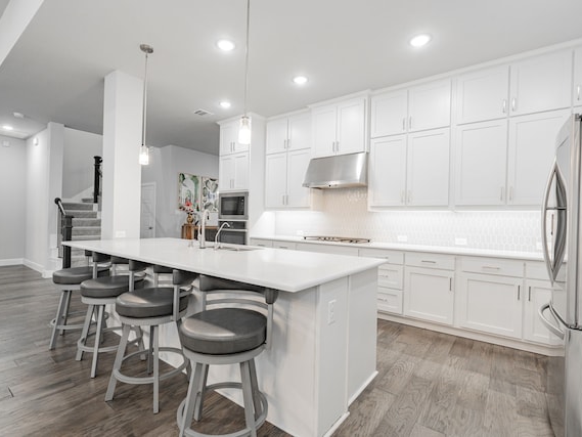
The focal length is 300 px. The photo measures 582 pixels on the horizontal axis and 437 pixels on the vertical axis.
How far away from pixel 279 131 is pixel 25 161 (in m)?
6.17

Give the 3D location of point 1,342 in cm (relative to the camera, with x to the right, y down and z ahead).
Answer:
(-265, 113, 270)

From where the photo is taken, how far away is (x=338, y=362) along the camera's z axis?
1742mm

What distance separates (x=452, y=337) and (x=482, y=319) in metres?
0.35

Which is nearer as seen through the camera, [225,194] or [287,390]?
[287,390]

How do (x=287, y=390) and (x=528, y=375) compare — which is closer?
(x=287, y=390)

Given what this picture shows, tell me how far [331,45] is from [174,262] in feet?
8.12

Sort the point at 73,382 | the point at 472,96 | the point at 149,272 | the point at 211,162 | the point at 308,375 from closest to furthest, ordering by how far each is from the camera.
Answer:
the point at 308,375, the point at 73,382, the point at 149,272, the point at 472,96, the point at 211,162

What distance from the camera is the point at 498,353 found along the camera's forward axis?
9.20ft

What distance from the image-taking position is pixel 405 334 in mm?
3232

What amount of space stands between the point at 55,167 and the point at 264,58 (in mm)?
4884

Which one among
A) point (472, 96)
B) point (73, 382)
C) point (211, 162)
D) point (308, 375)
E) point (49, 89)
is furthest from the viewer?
point (211, 162)

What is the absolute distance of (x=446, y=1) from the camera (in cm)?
230

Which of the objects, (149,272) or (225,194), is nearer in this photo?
(149,272)

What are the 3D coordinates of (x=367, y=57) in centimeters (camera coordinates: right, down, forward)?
(78, -165, 313)

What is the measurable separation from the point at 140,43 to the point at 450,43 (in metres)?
2.95

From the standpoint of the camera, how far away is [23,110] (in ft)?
16.1

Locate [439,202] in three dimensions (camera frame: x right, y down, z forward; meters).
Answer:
(1.68, -0.19, 3.48)

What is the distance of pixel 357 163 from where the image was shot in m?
3.98

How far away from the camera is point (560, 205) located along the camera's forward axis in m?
1.62

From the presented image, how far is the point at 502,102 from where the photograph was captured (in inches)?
123

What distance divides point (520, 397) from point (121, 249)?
10.4 feet

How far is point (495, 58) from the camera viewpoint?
10.2 feet
